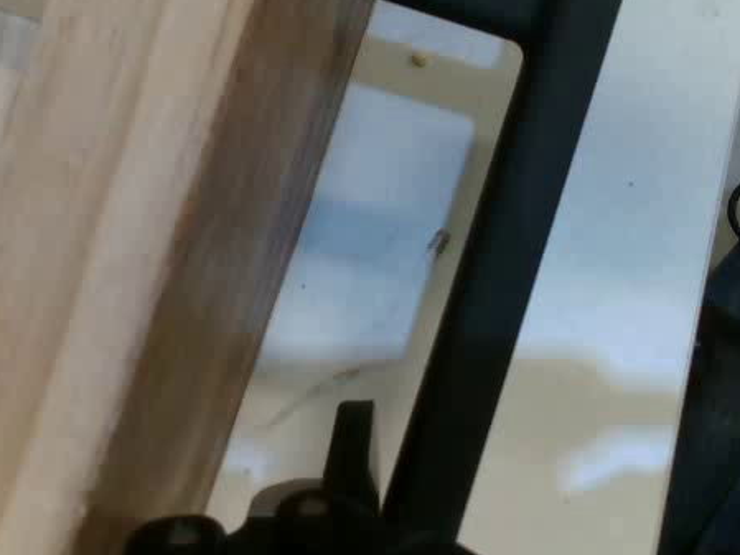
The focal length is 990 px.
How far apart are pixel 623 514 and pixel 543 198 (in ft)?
0.316

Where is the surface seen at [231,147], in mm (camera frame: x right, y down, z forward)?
(-23, -22, 168)

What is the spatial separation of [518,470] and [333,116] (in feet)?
0.343

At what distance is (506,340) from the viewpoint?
19.5cm

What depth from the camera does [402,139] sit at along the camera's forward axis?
0.884ft

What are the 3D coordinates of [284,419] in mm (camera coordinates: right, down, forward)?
(-22, 37, 260)

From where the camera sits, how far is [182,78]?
155 mm

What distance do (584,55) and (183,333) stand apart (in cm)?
9.7

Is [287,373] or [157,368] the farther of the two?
[287,373]

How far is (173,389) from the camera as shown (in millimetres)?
181

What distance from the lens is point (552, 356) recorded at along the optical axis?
0.845 ft

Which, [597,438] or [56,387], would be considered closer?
[56,387]

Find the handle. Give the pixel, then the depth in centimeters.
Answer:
(519, 237), 19.7 centimeters

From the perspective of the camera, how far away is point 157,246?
0.500ft

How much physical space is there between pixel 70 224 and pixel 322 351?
11.7 centimetres

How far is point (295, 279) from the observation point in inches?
10.46

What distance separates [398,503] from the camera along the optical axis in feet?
0.634

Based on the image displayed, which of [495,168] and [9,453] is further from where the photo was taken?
[495,168]
